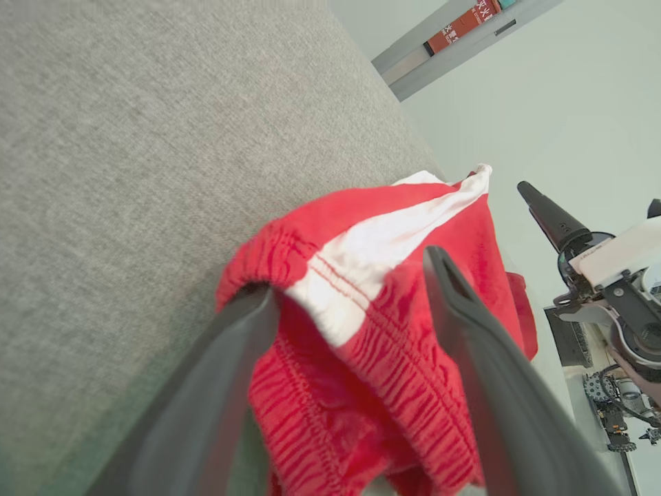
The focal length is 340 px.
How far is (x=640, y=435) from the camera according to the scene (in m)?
2.659

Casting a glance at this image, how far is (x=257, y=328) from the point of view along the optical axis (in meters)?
0.079

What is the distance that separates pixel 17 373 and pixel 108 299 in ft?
0.079

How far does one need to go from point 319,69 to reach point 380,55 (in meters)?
0.452

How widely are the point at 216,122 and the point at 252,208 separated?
37 mm

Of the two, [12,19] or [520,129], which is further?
[520,129]

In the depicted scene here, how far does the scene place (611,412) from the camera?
2.628 m

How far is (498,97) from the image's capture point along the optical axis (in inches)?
23.70

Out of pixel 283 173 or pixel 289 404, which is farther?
pixel 283 173

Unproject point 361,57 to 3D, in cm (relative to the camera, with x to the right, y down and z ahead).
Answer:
(2.7, -17.0, 29.2)

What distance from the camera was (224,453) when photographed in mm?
64

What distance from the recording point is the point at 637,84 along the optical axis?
54.0cm

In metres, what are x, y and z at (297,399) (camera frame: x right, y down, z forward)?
(-0.010, 0.046, 0.103)

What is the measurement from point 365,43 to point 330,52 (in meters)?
0.410

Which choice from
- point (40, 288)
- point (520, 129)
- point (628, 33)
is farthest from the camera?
point (520, 129)

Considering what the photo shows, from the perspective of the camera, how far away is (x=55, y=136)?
92 millimetres

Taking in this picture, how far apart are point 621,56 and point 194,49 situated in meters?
0.702

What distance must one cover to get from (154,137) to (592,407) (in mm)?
3693

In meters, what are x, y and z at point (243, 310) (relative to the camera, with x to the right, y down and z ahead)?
(-0.020, 0.015, 0.080)

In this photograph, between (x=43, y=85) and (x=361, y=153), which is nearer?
(x=43, y=85)

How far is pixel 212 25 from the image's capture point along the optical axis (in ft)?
0.488

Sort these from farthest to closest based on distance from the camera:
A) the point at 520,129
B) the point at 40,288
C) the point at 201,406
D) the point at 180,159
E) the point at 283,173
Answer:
the point at 520,129
the point at 283,173
the point at 180,159
the point at 40,288
the point at 201,406

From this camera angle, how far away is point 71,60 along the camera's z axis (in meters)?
0.100
